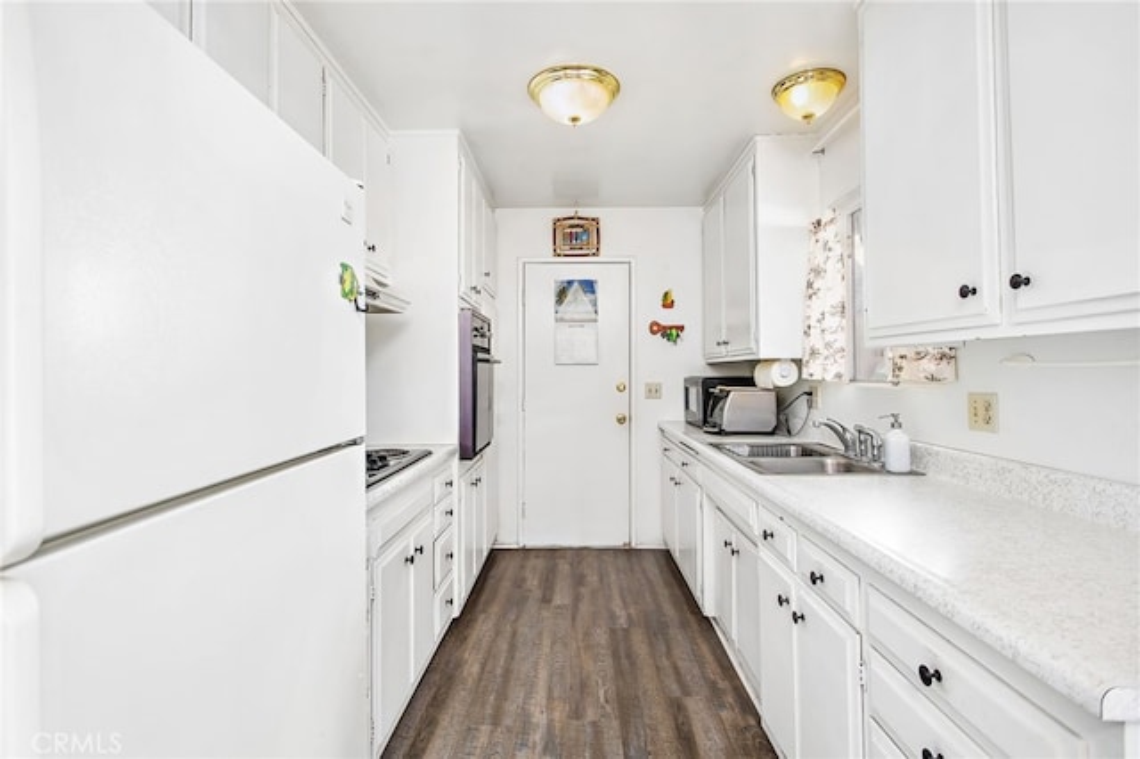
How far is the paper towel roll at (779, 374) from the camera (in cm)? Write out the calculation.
Endpoints: (752, 375), (800, 372)
Real size ≈ 25.1 cm
Apparent size = √((800 − 752)² + (375 − 372)²) = 48 px
Focal length ≈ 540 px
Distance from the camera = focal length × real size / apparent size = 540 × 25.1 / 48 = 282.4 cm
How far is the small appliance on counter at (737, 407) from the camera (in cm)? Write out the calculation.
Endpoints: (708, 411), (778, 411)
Real size ≈ 38.0 cm
Apparent size = 778 − 708 = 70 px
Distance from the camera = focal length × real size / apparent size = 540 × 38.0 / 70 = 293.1 cm
